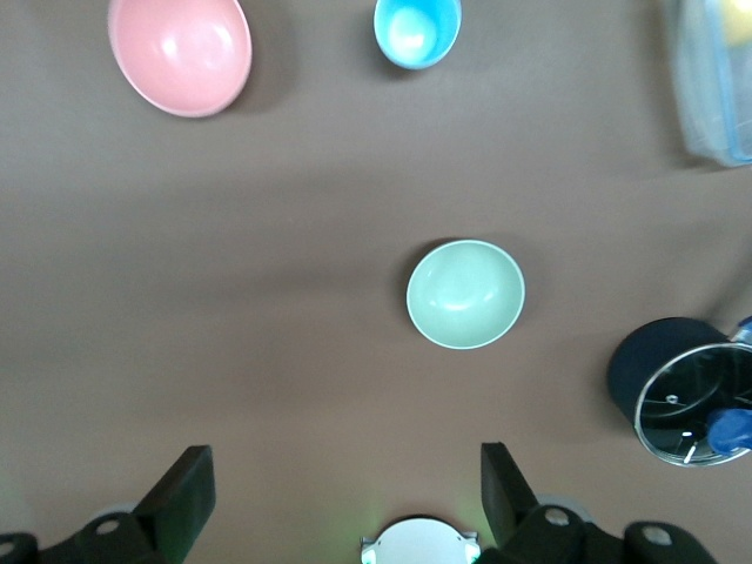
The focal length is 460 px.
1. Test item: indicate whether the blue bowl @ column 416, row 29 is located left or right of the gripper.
right
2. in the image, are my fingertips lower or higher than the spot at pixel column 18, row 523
higher
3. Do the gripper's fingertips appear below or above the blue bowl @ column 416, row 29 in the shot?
below
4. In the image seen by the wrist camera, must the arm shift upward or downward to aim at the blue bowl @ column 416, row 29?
up
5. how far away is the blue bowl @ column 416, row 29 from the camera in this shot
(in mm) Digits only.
463
